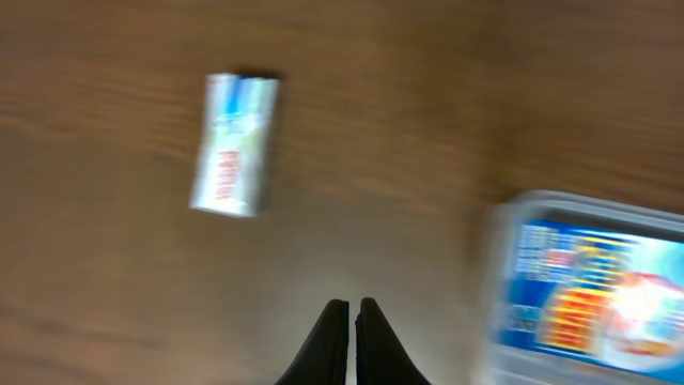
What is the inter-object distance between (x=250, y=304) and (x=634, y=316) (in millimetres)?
310

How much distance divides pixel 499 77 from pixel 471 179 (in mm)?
90

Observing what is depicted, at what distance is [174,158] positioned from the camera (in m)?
0.340

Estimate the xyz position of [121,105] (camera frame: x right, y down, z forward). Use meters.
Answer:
(-0.226, -0.089, 0.348)

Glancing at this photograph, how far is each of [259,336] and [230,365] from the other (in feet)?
0.139

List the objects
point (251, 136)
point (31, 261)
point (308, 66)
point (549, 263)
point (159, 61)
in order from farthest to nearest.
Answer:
1. point (31, 261)
2. point (159, 61)
3. point (308, 66)
4. point (251, 136)
5. point (549, 263)

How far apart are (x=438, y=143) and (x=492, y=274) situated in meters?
0.121

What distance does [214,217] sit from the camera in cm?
33.5

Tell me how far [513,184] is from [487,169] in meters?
0.025

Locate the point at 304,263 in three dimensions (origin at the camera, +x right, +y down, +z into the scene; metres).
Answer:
(-0.037, 0.065, 0.322)

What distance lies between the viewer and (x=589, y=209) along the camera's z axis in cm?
28.6

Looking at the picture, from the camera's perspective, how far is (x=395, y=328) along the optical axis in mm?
310

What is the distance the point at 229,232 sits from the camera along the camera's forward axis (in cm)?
33.2

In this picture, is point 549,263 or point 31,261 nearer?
point 549,263

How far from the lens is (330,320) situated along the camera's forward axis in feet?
0.257

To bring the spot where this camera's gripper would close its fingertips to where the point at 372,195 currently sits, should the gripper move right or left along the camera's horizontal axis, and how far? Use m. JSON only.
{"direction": "right", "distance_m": 0.026}

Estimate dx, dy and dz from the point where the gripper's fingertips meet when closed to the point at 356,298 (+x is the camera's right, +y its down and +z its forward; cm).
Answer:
(1.2, 6.3, 22.0)

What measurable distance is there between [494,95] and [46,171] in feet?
1.480

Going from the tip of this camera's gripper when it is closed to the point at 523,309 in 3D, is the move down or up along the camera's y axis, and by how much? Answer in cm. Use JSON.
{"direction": "down", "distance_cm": 5.6}

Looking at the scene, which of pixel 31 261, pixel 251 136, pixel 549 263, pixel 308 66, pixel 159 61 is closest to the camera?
pixel 549 263

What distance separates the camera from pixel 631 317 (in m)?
0.248

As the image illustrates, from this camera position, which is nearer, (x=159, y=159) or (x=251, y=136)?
(x=251, y=136)

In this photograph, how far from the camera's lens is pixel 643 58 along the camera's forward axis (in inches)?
11.00

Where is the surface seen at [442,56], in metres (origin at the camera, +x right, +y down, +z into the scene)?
(0.086, -0.120, 0.302)

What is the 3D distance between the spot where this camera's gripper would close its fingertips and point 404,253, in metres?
0.221

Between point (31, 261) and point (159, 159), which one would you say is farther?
point (31, 261)

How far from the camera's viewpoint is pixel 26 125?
0.364m
